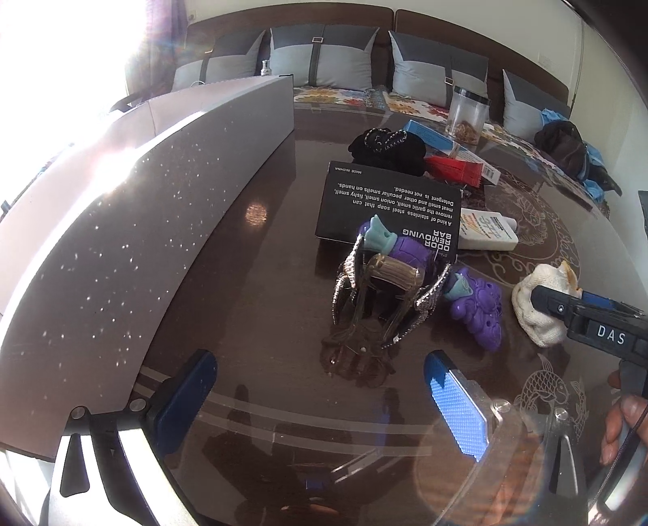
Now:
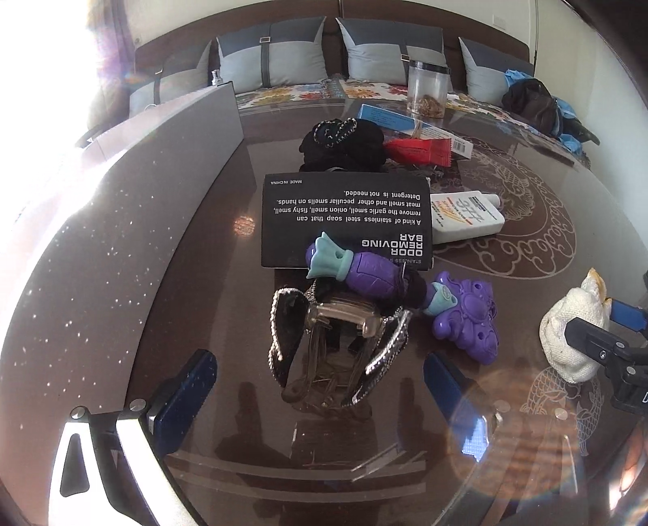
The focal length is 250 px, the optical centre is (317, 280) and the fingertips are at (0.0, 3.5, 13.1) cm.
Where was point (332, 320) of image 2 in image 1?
[376, 284]
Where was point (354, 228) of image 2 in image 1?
[398, 218]
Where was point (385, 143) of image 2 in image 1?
[425, 157]
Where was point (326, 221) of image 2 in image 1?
[376, 208]
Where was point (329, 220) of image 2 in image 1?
[379, 208]
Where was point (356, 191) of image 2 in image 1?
[404, 189]
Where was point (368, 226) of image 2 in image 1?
[409, 219]
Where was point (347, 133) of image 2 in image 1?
[396, 142]
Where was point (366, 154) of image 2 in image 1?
[409, 163]
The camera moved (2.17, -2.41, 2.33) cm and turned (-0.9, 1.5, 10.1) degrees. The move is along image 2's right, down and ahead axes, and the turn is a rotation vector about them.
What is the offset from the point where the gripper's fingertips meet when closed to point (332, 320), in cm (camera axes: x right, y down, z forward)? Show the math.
Match in image 1: (376, 284)
Lens distortion: small
Corrected for the turn = (376, 284) rotated by (0.9, -1.5, -10.1) degrees = (369, 270)
Parallax in y = 270 - 320 = -50 px
Pixels from centre = 270 - 280 = -10 px
Depth = (focal length × move down - pixels from centre × move ahead) / parallax = (250 × (-2.41) - (-10) × 2.33) / (-50) = (-602.5 - (-23.3)) / (-50) = -579.2 / (-50) = 11.6 cm
Right of the camera = (x - centre x) × depth / focal length = (332 - 317) × 11.6 / 250 = 0.7 cm
Down from the camera = (y - centre y) × depth / focal length = (320 - 280) × 11.6 / 250 = 1.9 cm
From the fingertips = (right, down, depth) - fingertips = (0.7, 1.9, 11.6) - (0.0, 3.5, 13.1) = (0.7, -1.6, -1.5) cm
Would closing now pinch that exact spot? no
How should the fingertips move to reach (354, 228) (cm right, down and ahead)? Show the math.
Match in image 1: (398, 218)
Lens distortion: too large to triangulate
Depth by eye ≈ 13.8 cm
Right of the camera = (x - centre x) × depth / focal length = (354 - 317) × 13.8 / 250 = 2.0 cm
Down from the camera = (y - centre y) × depth / focal length = (228 - 280) × 13.8 / 250 = -2.9 cm
From the fingertips = (right, down, depth) - fingertips = (2.0, -2.9, 13.8) - (0.0, 3.5, 13.1) = (2.0, -6.4, 0.7) cm
Would closing now pinch that exact spot? no
